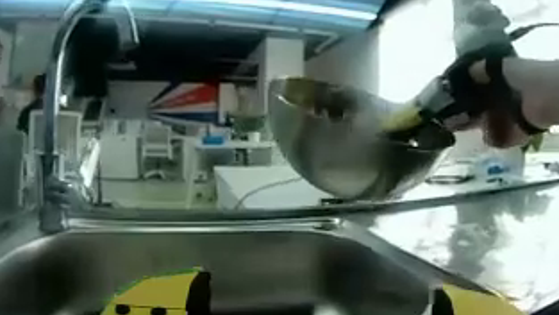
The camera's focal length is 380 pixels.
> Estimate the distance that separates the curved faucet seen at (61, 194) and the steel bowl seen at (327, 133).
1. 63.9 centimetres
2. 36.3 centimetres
2
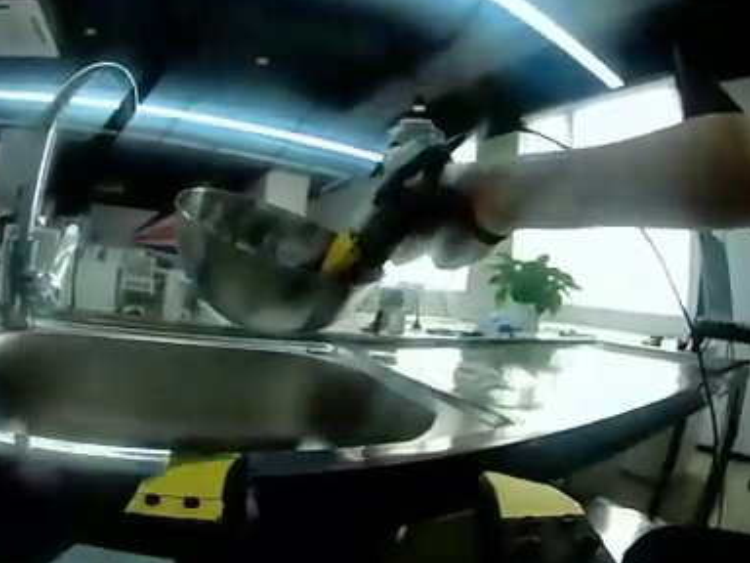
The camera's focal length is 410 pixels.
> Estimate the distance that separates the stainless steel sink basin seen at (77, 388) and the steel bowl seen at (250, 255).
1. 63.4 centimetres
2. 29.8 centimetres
2
